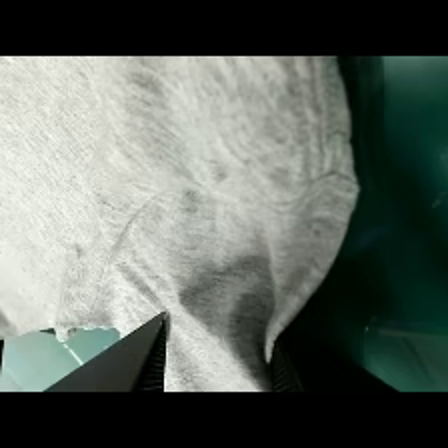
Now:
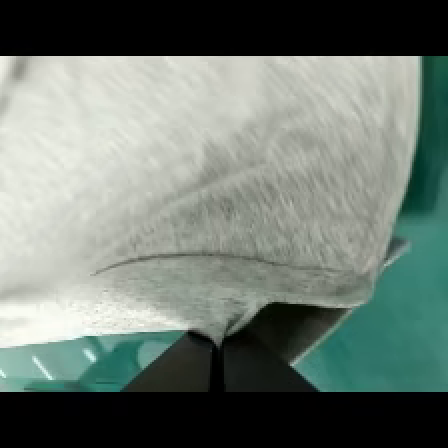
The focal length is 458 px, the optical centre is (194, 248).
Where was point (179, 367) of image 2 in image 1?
on the gripper
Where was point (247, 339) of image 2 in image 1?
on the gripper
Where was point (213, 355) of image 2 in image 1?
on the gripper
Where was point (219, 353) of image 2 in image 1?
on the gripper
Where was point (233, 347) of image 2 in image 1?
on the gripper
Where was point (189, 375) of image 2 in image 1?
on the gripper
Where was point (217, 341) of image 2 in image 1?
on the gripper
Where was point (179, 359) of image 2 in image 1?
on the gripper
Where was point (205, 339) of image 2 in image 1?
on the gripper
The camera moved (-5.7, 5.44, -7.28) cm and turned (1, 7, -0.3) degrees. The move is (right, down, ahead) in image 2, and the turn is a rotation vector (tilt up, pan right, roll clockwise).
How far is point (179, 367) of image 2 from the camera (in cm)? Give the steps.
In image 1: it moves with the camera, so can't triangulate
Depth by eye ~ 14.1 cm
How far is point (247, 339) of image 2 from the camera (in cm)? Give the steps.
In image 1: it moves with the camera, so can't triangulate
Depth by eye ~ 16.3 cm
